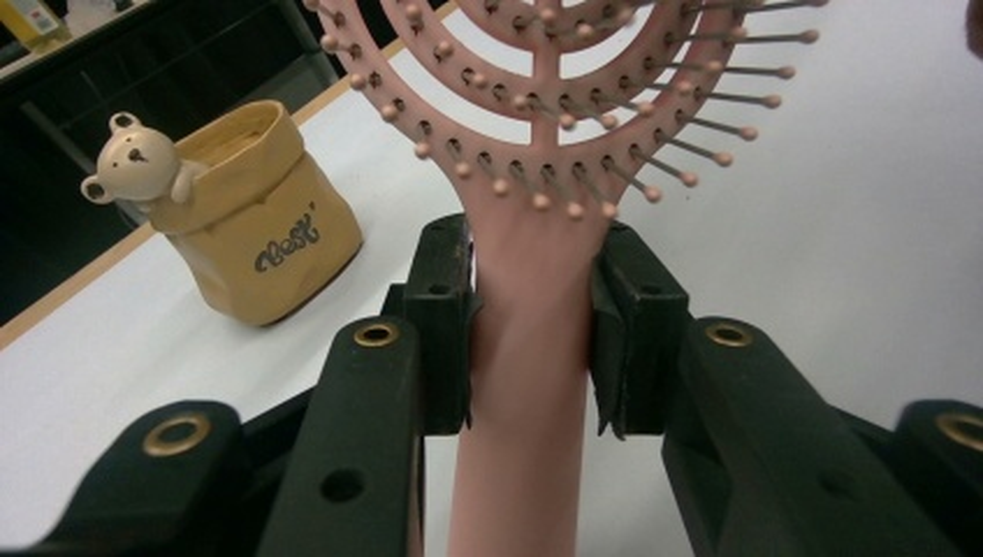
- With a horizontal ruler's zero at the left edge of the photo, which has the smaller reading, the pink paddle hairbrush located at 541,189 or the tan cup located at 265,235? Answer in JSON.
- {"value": "the tan cup"}
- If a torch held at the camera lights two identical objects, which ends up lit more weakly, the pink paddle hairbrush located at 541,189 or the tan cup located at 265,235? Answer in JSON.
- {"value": "the tan cup"}
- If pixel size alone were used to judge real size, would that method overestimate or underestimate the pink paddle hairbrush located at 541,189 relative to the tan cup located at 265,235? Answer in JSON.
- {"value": "overestimate"}
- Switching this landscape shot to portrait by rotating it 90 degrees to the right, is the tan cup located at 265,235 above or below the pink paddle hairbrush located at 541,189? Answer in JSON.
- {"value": "above"}
